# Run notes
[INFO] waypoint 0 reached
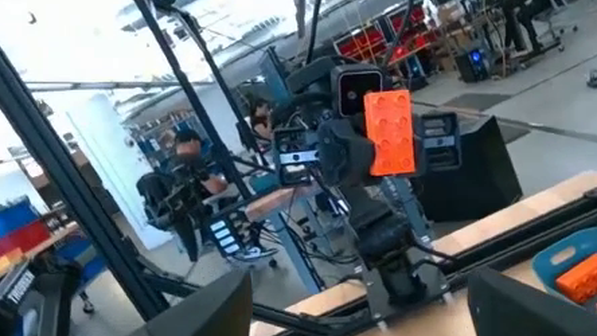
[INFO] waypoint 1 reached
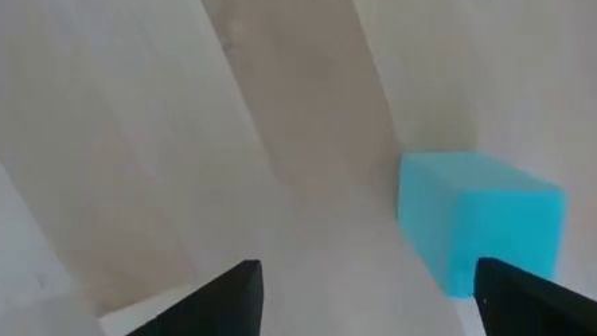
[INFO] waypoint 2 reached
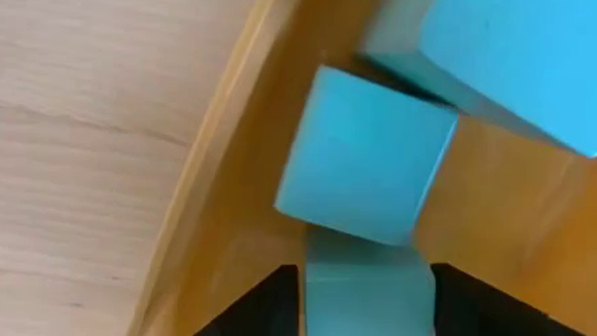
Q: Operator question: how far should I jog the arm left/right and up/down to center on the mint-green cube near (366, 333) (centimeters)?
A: 0.2 cm to the left, then 0.5 cm down
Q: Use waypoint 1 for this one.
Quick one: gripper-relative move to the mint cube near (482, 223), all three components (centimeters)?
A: 2.8 cm to the right, then 1.4 cm up, then 0.4 cm forward
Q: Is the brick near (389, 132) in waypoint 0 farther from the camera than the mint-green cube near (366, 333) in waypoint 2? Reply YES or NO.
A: YES
